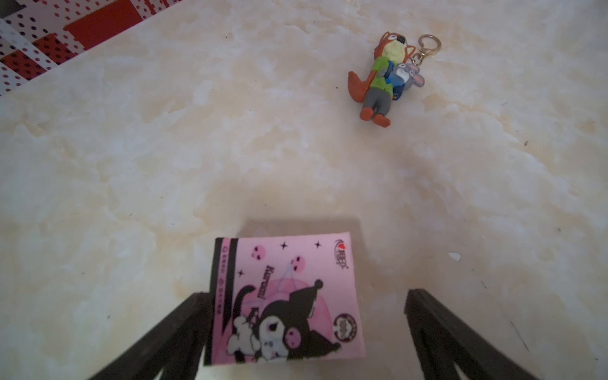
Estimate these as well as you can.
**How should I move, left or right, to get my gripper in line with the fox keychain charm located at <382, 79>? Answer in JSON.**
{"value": "right"}

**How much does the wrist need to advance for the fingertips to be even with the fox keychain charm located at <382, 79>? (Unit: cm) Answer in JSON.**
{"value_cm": 11.3}

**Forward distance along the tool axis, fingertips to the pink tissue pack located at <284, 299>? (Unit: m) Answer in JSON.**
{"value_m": 0.006}

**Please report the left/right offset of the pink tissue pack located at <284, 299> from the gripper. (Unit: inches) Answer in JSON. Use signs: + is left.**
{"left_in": 0.4}

